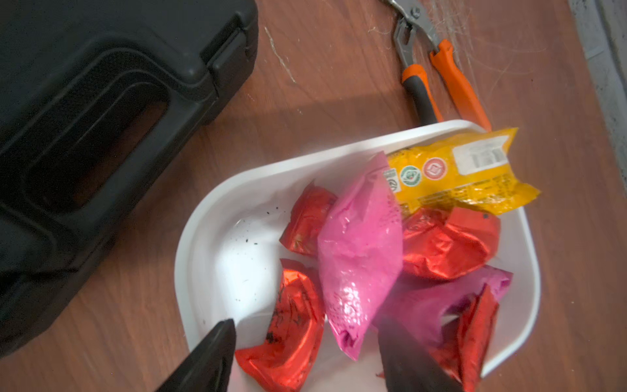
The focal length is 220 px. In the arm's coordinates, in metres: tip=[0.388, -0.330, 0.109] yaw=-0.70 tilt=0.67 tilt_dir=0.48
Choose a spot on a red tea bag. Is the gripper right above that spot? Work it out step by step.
Red tea bag: at (288, 315)
Where the gripper would land: (283, 289)
Offset right in the image ≈ 0.004 m
Offset up in the image ≈ -0.017 m
Image right, in the arm's axes = (cos(yaw), sin(yaw)) = (cos(-0.70), sin(-0.70)) = (0.765, -0.644)
Image up, in the arm's axes = (-sin(yaw), cos(yaw)) = (0.644, 0.765)
Move = offset right * image right + offset up * image up = 0.004 * (0.765, -0.644) + (-0.017) * (0.644, 0.765) = (-0.008, -0.016) m
Target = tip + move = (0.388, -0.330) + (-0.008, -0.016) = (0.380, -0.346) m
Distance to move = sqrt((-0.008)^2 + (-0.016)^2) = 0.018 m
Lined up (within 0.02 m)? 0.018 < 0.02, so yes
